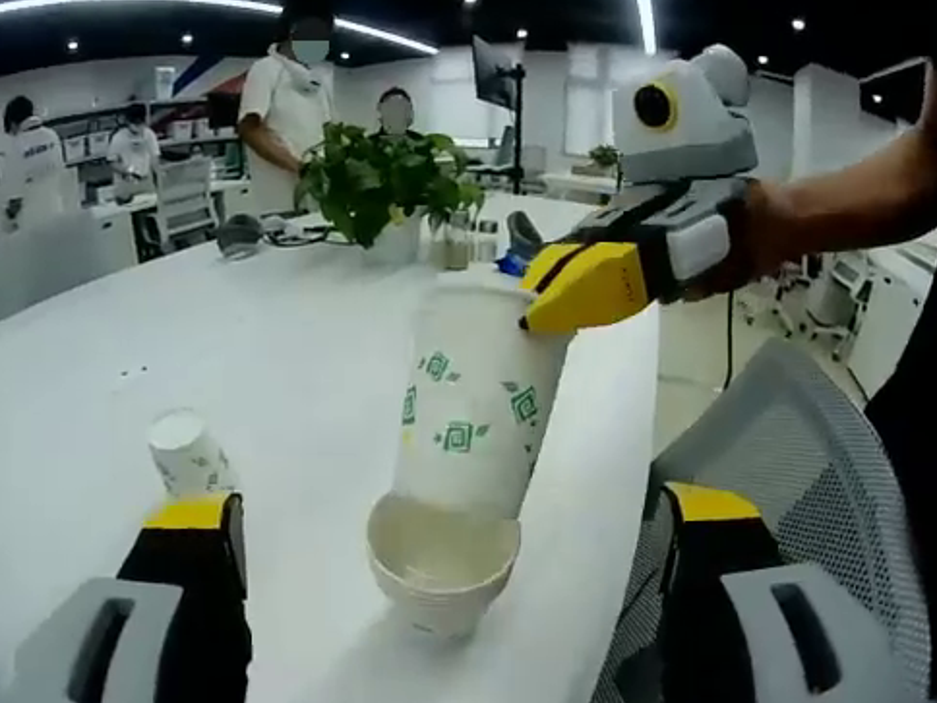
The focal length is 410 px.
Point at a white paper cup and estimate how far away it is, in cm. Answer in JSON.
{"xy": [483, 386], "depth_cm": 14.5}
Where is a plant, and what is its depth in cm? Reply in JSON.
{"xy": [370, 179], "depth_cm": 74.3}
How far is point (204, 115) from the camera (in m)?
4.50
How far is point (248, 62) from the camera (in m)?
5.03
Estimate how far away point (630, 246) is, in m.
0.14
